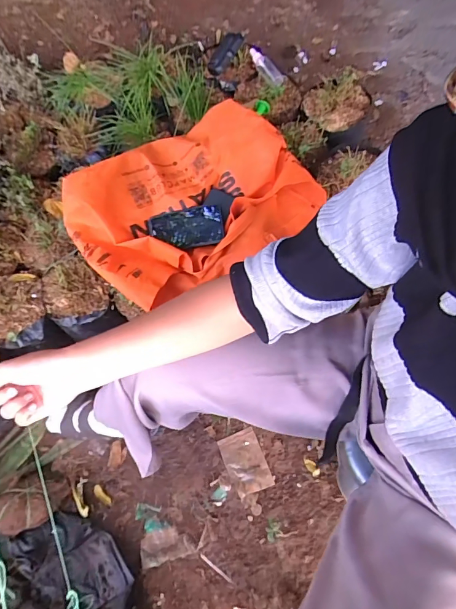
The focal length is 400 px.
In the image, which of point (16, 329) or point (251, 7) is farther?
point (251, 7)

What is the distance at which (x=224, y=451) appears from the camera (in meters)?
0.794

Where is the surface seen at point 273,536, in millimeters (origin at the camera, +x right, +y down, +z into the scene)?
(76, 390, 670)

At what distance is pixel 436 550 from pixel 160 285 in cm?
52.2

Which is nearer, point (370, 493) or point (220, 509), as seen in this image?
point (370, 493)

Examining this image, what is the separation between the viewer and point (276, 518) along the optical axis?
724 millimetres

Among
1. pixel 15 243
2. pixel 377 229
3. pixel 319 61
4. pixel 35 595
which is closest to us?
pixel 377 229

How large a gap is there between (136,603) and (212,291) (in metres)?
0.620

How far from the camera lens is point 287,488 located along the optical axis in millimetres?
744

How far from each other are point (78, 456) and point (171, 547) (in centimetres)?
25.8

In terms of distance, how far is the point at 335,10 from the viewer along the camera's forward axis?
3.910 ft

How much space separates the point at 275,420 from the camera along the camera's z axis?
53.0 cm

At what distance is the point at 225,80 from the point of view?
0.918 metres

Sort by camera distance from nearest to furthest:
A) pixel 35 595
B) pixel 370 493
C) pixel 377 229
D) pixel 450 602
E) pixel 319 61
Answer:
pixel 377 229, pixel 450 602, pixel 370 493, pixel 35 595, pixel 319 61

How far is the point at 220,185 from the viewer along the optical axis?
0.783 m

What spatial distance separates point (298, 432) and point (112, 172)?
576 mm

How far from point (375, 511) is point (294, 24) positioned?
126.5cm

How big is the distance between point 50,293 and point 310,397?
542mm

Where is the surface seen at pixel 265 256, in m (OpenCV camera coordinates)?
(0.037, -0.047, 0.396)

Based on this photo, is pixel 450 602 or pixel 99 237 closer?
pixel 450 602

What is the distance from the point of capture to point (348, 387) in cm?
50.5

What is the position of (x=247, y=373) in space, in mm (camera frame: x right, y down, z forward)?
(24, 81, 471)

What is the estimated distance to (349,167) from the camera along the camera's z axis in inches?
30.97
